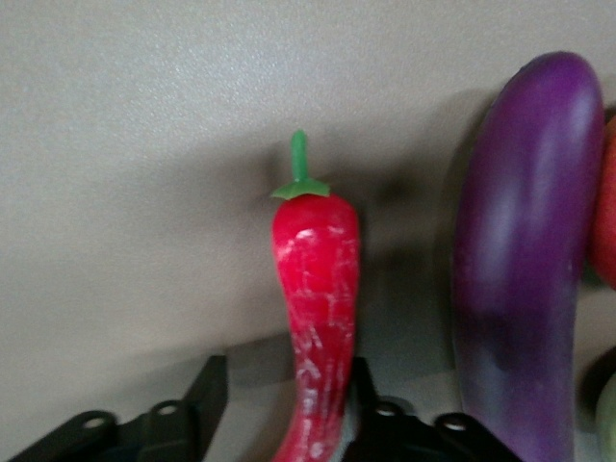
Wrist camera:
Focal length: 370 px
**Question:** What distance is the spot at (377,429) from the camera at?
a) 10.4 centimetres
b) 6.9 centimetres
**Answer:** a

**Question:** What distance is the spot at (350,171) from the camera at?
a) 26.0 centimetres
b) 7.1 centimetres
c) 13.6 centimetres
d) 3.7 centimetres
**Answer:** c

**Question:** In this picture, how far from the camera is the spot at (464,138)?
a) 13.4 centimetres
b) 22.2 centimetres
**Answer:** a

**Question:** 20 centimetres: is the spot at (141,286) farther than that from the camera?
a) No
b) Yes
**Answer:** a

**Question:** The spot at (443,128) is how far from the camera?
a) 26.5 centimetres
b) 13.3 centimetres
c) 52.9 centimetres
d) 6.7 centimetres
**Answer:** b

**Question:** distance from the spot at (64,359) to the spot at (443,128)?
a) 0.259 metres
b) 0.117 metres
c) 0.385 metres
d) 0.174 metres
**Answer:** d

